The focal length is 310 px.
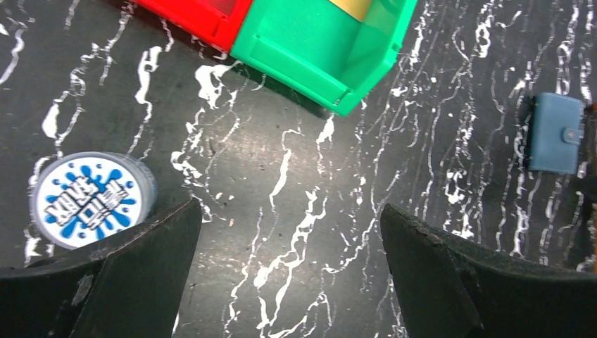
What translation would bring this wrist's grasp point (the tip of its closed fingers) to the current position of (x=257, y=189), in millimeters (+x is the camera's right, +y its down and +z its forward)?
(-32, 0, 148)

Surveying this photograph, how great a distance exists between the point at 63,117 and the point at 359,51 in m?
0.270

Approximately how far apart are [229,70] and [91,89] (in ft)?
0.383

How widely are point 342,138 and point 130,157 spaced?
0.665 feet

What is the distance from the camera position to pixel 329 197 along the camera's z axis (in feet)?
1.060

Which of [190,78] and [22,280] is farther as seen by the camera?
[190,78]

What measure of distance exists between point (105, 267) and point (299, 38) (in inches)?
11.04

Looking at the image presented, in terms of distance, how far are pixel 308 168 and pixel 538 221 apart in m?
0.364

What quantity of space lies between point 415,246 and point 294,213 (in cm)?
20.9

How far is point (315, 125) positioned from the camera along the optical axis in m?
0.315

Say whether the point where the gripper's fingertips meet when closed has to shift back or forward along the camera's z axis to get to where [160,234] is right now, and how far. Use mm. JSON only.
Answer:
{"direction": "back", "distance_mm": 42}

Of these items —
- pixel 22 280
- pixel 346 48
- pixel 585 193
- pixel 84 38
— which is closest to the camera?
pixel 22 280

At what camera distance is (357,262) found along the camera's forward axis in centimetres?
33.7

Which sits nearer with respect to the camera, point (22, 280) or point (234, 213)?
point (22, 280)

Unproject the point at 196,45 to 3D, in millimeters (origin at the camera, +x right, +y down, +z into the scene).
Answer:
(-87, -115, 275)

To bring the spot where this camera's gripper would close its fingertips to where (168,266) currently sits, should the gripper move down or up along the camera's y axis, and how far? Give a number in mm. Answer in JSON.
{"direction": "down", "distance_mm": 18}

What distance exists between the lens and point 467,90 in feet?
1.245

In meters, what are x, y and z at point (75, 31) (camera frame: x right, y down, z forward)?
(-0.177, -0.115, 0.244)

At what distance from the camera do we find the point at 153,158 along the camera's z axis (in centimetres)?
26.7

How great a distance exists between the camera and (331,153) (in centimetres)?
32.2

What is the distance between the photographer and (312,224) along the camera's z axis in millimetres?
318

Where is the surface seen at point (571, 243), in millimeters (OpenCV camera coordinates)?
(422, 109, 455)

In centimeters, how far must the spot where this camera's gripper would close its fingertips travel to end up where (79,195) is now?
13.8

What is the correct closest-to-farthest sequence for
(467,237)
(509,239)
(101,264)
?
1. (101,264)
2. (467,237)
3. (509,239)

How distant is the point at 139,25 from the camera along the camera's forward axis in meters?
0.259

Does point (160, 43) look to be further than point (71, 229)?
Yes

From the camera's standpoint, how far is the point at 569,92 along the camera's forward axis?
443 mm
